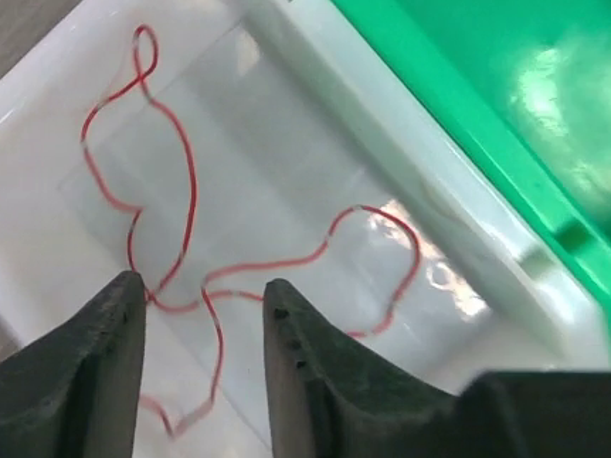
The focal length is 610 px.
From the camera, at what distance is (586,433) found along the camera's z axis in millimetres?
36

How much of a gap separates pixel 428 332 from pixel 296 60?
4.26 inches

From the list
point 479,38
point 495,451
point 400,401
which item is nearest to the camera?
point 495,451

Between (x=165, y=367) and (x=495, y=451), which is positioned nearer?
(x=495, y=451)

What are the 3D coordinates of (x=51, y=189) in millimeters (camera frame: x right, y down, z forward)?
(-101, -16, 232)

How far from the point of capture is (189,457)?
236 mm

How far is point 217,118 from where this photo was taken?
229mm

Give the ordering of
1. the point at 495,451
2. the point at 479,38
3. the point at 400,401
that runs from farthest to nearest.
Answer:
the point at 479,38
the point at 400,401
the point at 495,451

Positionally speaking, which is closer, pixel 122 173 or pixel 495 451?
pixel 495 451

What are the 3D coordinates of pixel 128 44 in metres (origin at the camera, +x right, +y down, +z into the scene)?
(-0.068, -0.071, 0.227)

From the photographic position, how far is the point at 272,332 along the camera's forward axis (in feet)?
0.418

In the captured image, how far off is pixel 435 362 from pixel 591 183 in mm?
82

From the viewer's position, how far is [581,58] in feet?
0.736

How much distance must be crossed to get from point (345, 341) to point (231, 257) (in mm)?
133

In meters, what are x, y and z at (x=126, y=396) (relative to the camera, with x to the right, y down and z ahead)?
(-0.036, 0.034, 0.120)

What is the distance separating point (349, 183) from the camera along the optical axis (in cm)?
22.8

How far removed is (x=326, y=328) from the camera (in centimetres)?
11.0

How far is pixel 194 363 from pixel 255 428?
3.4 cm

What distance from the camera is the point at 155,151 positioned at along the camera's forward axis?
230 millimetres

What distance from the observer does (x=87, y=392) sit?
3.24 inches

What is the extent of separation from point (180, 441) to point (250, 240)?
84mm

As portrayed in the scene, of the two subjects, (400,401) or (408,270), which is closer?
(400,401)

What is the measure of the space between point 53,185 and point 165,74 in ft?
0.206
